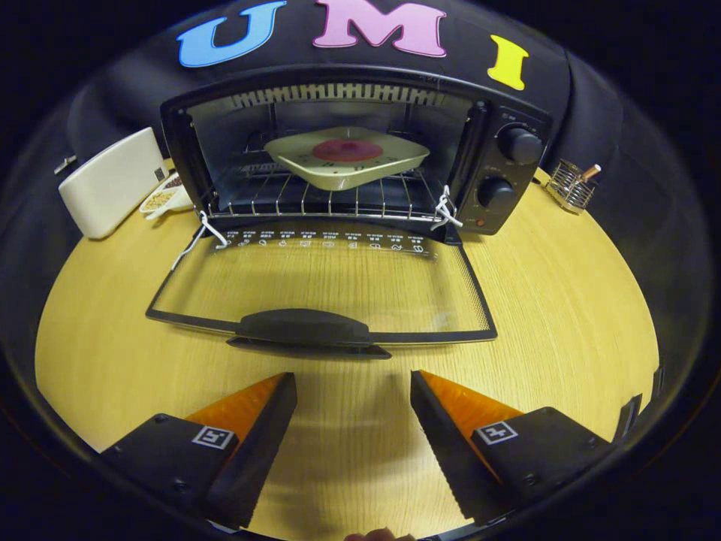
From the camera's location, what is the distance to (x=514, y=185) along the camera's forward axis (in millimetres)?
195

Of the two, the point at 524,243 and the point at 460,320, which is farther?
the point at 524,243

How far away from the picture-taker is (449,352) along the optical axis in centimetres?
18.5

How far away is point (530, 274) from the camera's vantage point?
248mm

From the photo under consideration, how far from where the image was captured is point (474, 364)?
0.578 ft

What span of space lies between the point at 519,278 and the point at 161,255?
0.441 metres

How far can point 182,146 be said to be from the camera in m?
0.153

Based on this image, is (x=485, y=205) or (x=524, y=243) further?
(x=524, y=243)

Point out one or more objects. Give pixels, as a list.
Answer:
- round red food (348, 149)

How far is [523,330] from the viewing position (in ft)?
0.648

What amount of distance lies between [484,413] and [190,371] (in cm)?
21.6

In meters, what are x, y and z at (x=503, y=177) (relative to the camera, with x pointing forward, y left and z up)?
(0.188, -0.135, 0.101)

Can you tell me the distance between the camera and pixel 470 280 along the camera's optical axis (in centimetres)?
23.7

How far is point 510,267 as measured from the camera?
0.835ft

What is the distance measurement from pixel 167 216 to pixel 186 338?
0.835ft

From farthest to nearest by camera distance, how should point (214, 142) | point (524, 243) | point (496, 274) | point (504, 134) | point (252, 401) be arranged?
point (524, 243) → point (496, 274) → point (214, 142) → point (504, 134) → point (252, 401)

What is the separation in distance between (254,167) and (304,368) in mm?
277

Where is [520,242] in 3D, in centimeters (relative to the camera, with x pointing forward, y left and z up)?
(28.8, -22.2, 4.7)
